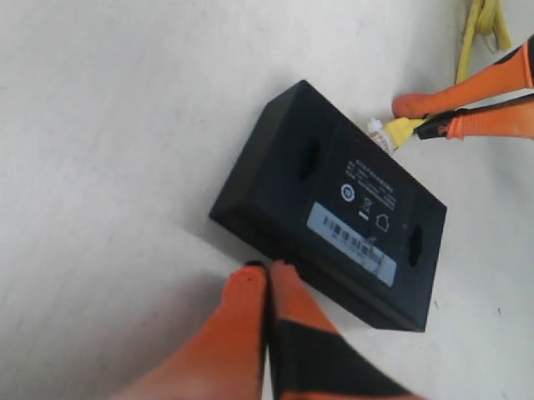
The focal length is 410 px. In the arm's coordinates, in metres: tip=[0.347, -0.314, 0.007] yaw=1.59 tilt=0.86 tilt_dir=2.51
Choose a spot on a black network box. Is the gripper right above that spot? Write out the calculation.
Black network box: at (312, 195)
Where the gripper would land: (247, 291)
Error right in the picture ≈ 0.010 m
Error up in the picture ≈ 0.028 m
Picture right, in the arm's axes = (cos(yaw), sin(yaw)) = (cos(1.59), sin(1.59)) = (-0.019, 1.000)
Picture up, in the arm's axes = (-sin(yaw), cos(yaw)) = (-1.000, -0.019)
Move = error right × picture right + error up × picture up = 0.010 × (-0.019, 1.000) + 0.028 × (-1.000, -0.019) = (-0.028, 0.009) m
Target = tip + move = (0.347, -0.314) + (-0.028, 0.009) = (0.319, -0.305) m
Length of the move = √((-0.028)² + 0.009²) = 0.029 m
Lined up (within 0.02 m)? 0.029 ≥ 0.02, so no
